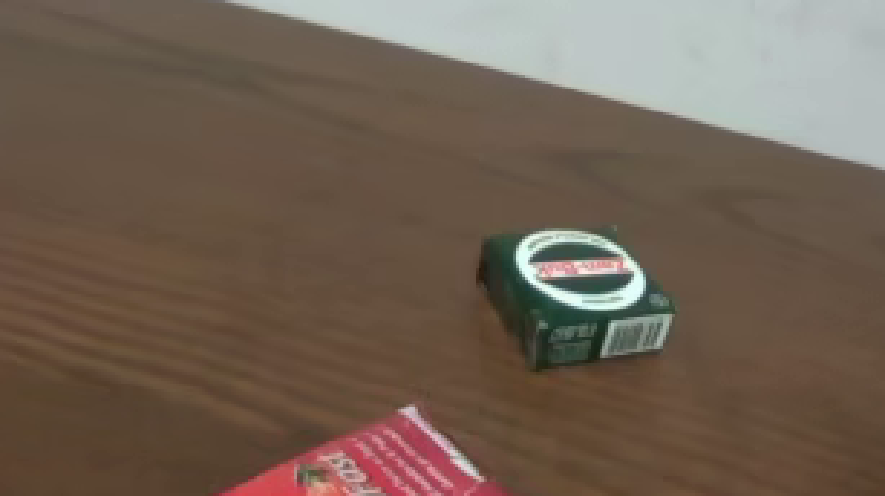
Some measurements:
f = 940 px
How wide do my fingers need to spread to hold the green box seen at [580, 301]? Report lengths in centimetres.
6.7 centimeters wide.
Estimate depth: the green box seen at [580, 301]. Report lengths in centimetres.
It's about 37.5 centimeters away.
